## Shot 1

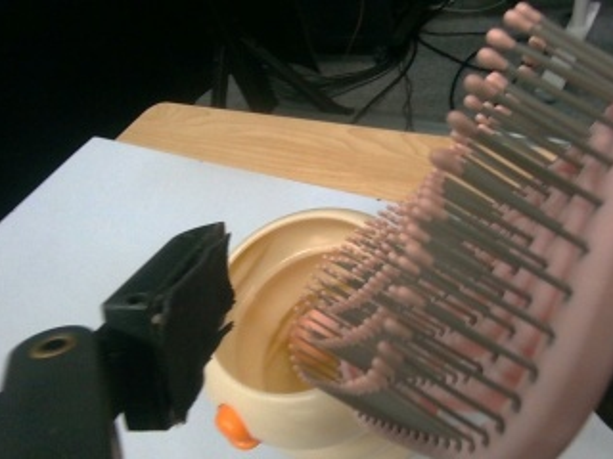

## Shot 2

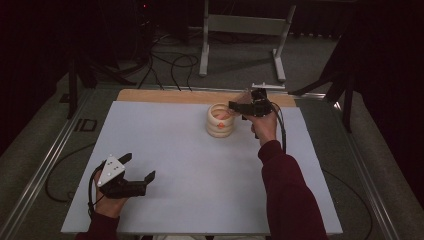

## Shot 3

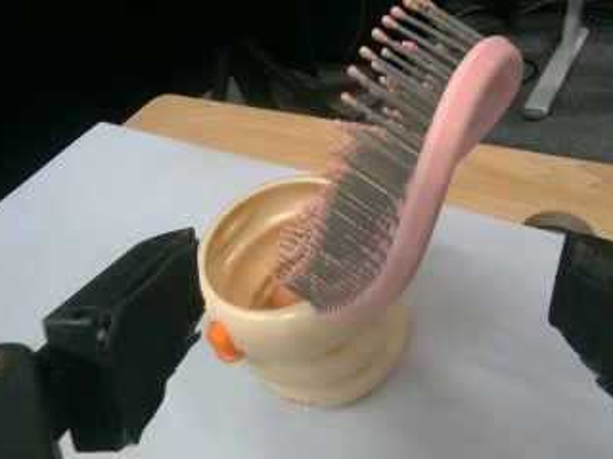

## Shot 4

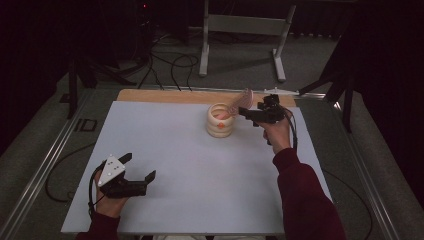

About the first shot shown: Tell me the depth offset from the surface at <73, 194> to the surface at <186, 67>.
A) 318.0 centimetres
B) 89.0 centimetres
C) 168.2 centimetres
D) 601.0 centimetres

B

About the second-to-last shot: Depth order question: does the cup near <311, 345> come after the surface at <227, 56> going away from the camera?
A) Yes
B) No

B

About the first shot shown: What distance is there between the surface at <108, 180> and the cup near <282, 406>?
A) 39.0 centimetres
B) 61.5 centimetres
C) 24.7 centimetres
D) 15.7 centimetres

A

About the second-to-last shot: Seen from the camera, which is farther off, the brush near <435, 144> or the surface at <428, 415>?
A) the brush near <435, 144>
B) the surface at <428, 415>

B

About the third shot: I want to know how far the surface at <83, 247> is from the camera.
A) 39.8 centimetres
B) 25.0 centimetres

A

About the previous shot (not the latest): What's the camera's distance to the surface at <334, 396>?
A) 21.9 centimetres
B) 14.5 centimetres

A

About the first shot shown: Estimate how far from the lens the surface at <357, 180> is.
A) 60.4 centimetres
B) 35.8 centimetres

B

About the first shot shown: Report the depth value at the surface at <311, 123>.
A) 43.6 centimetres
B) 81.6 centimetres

A

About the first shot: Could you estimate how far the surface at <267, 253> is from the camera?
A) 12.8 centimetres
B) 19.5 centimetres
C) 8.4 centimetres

B

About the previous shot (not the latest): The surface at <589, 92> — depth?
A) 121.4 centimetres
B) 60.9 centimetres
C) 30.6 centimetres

A

